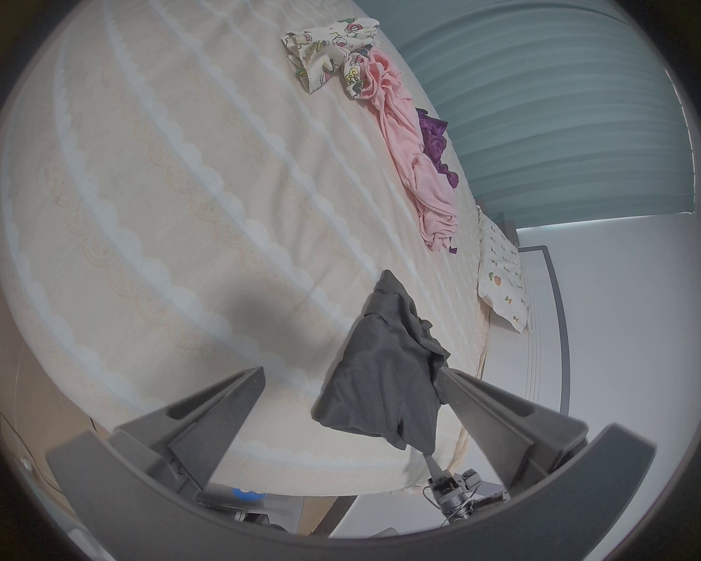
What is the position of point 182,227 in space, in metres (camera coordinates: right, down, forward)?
(-0.118, -0.038, 0.105)

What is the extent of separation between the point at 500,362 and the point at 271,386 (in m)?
1.042

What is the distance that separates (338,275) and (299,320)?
0.215 ft

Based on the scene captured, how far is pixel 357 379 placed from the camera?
18.2 centimetres

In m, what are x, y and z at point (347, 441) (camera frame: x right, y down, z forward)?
(-0.002, 0.199, 0.191)

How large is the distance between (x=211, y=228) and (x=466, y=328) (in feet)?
2.370

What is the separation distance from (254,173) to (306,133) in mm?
90

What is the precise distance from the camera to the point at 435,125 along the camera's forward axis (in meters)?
0.355

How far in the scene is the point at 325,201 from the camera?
0.196 m

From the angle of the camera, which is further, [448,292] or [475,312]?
[475,312]

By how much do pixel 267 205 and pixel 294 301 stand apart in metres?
0.088

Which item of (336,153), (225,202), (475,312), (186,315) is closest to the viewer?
(186,315)

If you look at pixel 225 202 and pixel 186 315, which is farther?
pixel 225 202

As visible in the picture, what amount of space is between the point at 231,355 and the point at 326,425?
11.1cm

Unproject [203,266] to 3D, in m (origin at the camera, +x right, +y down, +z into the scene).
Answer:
(-0.104, -0.011, 0.115)

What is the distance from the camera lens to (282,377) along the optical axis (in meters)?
0.150

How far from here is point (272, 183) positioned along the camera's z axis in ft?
0.506

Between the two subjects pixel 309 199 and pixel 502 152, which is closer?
pixel 309 199

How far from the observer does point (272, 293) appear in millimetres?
153

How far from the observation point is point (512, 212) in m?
1.226

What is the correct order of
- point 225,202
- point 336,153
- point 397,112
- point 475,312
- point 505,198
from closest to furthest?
point 225,202
point 336,153
point 397,112
point 475,312
point 505,198

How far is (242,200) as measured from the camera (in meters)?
0.136

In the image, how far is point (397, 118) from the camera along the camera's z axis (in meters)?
0.293
